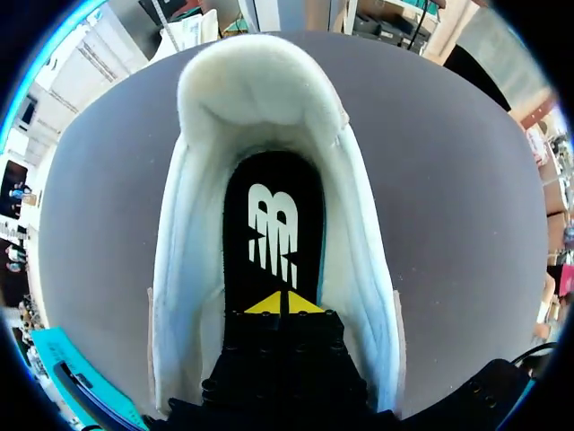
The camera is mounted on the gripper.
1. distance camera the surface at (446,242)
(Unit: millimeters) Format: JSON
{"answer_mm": 133}
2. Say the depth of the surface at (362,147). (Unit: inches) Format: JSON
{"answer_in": 6.0}
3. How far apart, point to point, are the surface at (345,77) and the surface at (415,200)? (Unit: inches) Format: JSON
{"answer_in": 6.3}
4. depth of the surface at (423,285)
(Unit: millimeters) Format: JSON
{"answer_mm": 130}
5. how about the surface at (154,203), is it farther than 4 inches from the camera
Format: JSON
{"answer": true}
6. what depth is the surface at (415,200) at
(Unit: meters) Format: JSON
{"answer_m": 0.142}
